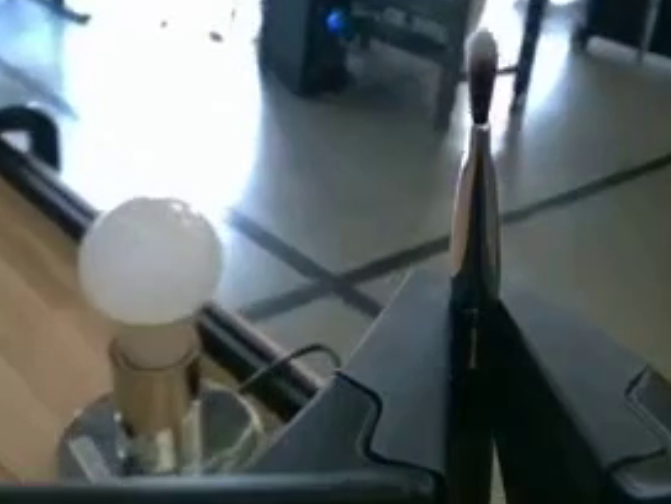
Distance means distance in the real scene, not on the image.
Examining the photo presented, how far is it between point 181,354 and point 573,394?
1.019 ft

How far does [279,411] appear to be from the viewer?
1.515 feet

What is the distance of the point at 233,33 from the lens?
4.36 m

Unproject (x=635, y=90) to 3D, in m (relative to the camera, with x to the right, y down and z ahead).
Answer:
(1.692, -0.908, 4.333)

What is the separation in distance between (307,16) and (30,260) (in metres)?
3.05

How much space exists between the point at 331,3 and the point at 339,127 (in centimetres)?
60.5

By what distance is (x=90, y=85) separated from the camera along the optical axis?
3.40 m

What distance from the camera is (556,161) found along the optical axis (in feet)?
10.66

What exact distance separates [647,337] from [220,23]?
3.06 meters

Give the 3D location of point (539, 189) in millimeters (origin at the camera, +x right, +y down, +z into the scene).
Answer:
(771, -239, 2970)

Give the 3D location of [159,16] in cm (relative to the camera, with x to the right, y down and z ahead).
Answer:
(-96.1, -130.1, 440.8)

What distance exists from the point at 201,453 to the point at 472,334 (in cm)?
33.3

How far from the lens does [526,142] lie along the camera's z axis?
3425 mm

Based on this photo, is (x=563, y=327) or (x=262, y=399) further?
(x=262, y=399)

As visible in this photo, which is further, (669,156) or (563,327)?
(669,156)

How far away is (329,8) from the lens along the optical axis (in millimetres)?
3496

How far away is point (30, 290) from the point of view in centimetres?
55.4

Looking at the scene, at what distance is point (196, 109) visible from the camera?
10.843 feet

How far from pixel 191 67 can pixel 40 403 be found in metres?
3.45

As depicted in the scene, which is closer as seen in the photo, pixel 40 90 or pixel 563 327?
pixel 563 327

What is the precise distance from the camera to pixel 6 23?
3.96m

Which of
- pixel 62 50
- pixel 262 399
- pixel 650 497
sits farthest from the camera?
pixel 62 50

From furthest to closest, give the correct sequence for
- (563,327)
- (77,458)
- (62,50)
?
(62,50) → (77,458) → (563,327)
